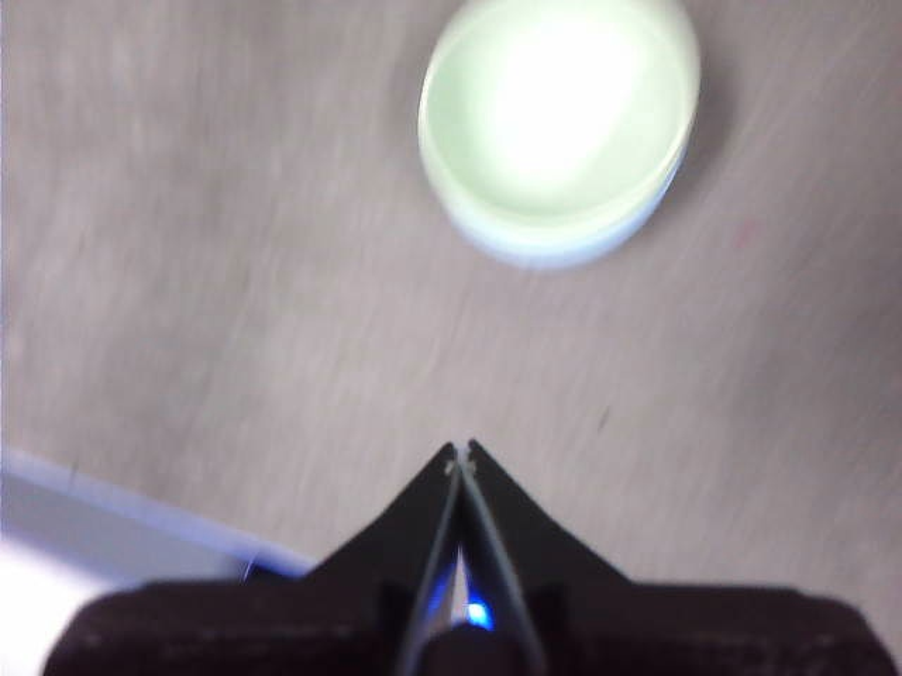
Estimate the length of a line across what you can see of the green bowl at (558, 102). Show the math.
Real span ≈ 13.5 cm
Opposite edges: (419, 133), (688, 133)
Span in pixels = 688 - 419 = 269 px
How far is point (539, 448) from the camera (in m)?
0.376
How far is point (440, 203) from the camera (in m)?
0.423
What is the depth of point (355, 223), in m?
0.431
